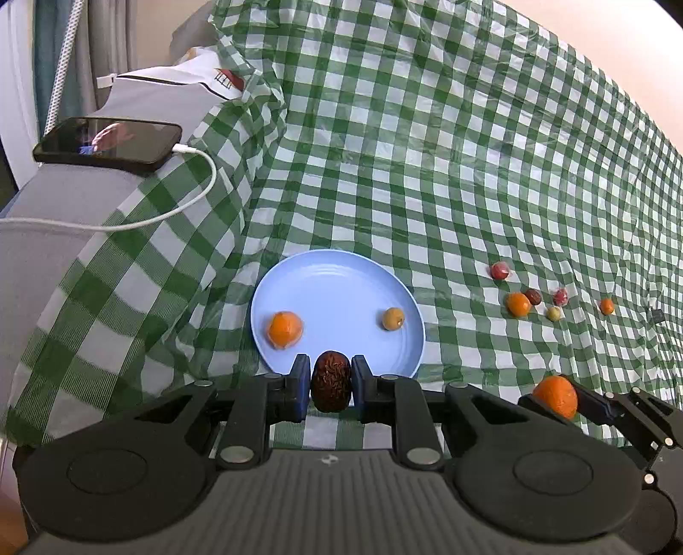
**Question:** What depth does the camera see the spot at (218, 117) at in centimetres? Reply in plain English.
**Answer:** Roughly 34.8 centimetres.

**Question:** What depth does the camera see the spot at (563, 202) at in centimetres? Reply in plain English.
**Answer:** Roughly 60.1 centimetres.

**Question:** What depth does the camera see the spot at (382, 175) at in centimetres? Reply in plain English.
**Answer:** Roughly 57.4 centimetres.

**Question:** What depth does the camera see the spot at (528, 162) at in centimetres? Reply in plain English.
**Answer:** Roughly 58.7 centimetres.

**Question:** What depth does the camera see the spot at (351, 305) at in centimetres? Reply in plain English.
**Answer:** Roughly 38.4 centimetres.

**Question:** What depth does the camera see the spot at (265, 271) at in centimetres? Reply in plain English.
**Answer:** Roughly 38.1 centimetres.

**Question:** Camera distance of the spot at (436, 173) in centimetres? Reply in plain English.
**Answer:** Its depth is about 59.0 centimetres.

